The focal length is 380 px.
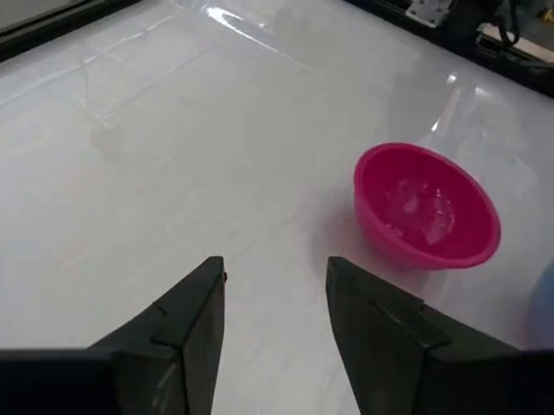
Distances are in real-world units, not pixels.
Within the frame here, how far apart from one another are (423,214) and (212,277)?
0.277 metres

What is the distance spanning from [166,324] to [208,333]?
15 millimetres

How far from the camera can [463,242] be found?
0.298 m

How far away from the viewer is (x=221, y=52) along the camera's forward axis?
0.442 meters

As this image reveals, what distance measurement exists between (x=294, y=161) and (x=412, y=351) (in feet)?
1.000

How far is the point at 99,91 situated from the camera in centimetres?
35.1

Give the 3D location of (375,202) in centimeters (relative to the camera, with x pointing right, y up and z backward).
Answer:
(8.3, 0.4, -32.5)

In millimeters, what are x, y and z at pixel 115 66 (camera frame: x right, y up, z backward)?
(-169, 148, -380)

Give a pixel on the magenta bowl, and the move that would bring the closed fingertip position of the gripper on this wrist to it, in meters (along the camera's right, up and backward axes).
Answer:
[427, 210], offset (0.126, 0.018, -0.218)

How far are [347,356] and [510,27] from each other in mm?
671

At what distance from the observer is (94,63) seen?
372 millimetres

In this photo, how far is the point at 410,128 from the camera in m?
0.444

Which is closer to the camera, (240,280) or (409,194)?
(240,280)

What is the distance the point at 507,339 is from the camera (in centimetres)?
30.3

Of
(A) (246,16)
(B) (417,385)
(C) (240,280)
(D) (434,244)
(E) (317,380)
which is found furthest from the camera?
(A) (246,16)

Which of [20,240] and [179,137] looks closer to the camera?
[20,240]

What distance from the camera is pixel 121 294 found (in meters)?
0.241

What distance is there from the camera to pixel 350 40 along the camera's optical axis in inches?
21.23
